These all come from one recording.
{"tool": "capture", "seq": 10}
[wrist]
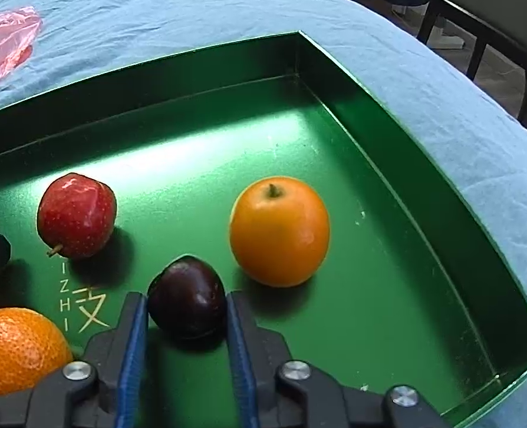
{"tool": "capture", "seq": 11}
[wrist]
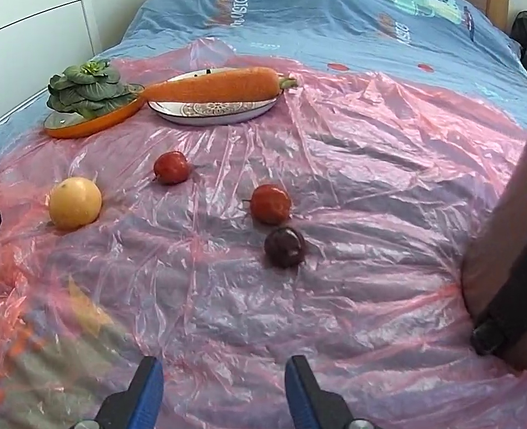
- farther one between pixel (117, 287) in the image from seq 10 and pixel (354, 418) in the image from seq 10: pixel (117, 287) in the image from seq 10
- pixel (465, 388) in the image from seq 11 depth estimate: 15.4 cm
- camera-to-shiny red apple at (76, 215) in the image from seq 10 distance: 12.5 cm
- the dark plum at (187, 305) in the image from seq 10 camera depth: 11.0 cm
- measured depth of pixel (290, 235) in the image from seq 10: 11.6 cm
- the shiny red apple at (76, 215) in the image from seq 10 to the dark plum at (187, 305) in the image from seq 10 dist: 5.7 cm
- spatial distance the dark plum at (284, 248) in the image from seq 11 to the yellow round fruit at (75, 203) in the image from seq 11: 18.8 cm
